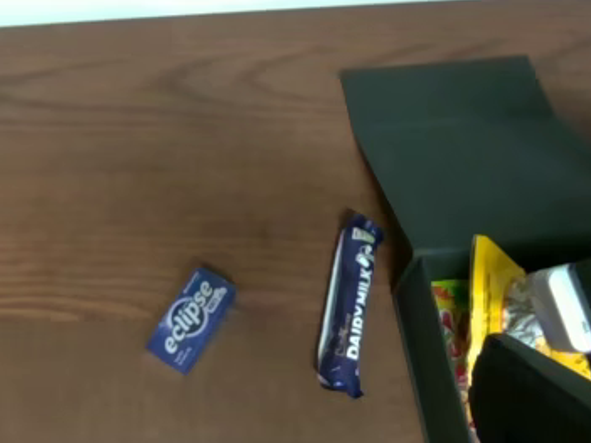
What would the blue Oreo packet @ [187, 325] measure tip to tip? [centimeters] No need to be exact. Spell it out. eight centimetres
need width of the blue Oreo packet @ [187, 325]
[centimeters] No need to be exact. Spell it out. four centimetres
